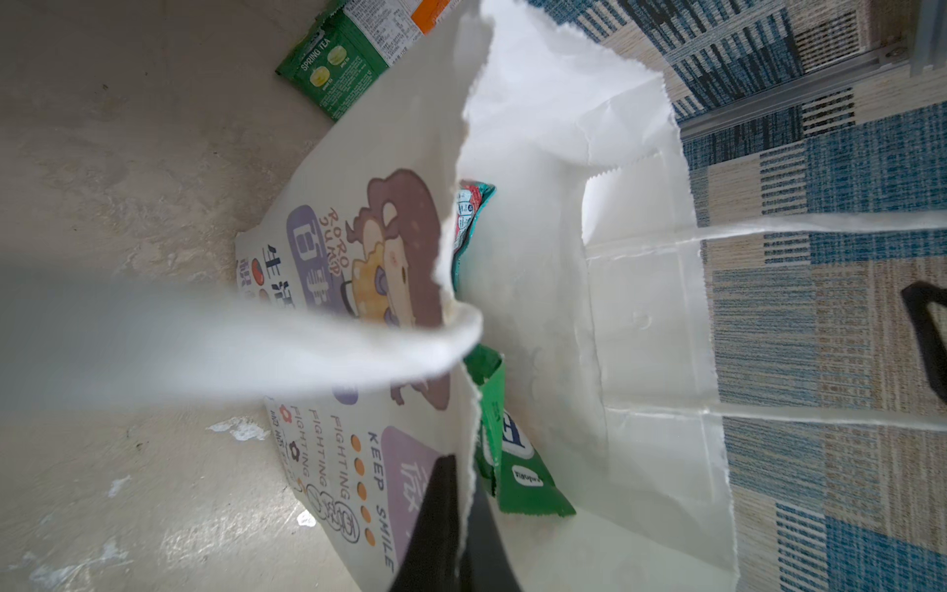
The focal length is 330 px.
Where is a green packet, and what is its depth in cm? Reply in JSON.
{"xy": [333, 64], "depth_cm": 29.2}
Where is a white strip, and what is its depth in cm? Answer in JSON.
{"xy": [649, 243], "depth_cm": 16.1}
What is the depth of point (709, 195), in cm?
71.7
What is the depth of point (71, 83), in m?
0.212
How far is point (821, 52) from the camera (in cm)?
54.2
